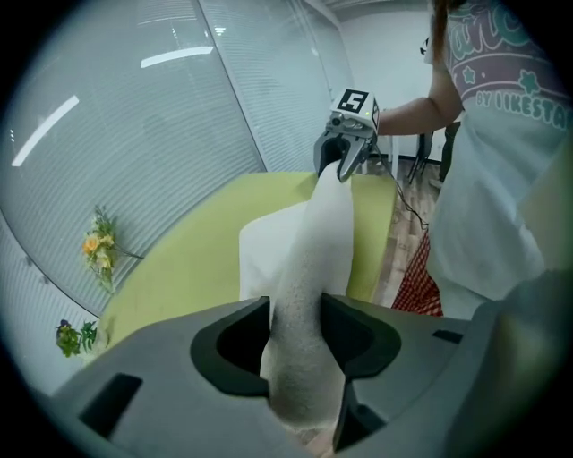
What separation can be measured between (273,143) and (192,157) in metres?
0.428

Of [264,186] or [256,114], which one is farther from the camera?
[256,114]

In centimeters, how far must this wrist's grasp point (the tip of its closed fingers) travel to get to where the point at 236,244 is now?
17.3

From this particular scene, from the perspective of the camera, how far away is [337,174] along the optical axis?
0.235 metres

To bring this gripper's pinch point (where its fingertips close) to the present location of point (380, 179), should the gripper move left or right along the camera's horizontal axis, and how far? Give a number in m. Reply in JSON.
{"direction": "right", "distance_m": 0.195}

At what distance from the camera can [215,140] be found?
0.463m

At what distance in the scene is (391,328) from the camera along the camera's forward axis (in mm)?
43

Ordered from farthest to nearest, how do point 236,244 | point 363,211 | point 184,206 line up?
point 184,206 > point 236,244 > point 363,211

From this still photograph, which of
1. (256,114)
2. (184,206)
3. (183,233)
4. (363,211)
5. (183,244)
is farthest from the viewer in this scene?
(256,114)

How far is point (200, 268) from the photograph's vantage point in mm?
222

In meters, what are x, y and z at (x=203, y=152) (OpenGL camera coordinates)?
(-0.347, 0.306, -0.446)

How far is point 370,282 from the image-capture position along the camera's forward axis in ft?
0.431

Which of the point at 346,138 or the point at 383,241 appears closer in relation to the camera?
the point at 383,241

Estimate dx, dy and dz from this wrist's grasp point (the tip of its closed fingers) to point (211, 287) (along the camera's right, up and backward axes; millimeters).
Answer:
(-132, -40, -76)

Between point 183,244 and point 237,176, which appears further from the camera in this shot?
point 237,176

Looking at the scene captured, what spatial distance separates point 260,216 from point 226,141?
0.464 meters

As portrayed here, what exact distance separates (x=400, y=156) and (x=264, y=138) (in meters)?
2.308

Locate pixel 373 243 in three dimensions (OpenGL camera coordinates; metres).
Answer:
(0.111, -0.020, -0.163)

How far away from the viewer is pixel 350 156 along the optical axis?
221 mm

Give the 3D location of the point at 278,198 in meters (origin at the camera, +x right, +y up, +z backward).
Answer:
(-0.028, 0.074, -0.324)

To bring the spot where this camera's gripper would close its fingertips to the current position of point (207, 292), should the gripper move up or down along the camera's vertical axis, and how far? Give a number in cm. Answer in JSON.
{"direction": "down", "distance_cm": 4.8}

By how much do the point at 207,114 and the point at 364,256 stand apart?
69.8cm

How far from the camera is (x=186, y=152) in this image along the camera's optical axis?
0.398 metres

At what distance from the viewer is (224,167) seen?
0.531 meters

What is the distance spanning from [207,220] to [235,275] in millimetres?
247

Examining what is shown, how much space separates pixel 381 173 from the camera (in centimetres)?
163.7

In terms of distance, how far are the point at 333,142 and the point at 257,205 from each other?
0.229 metres
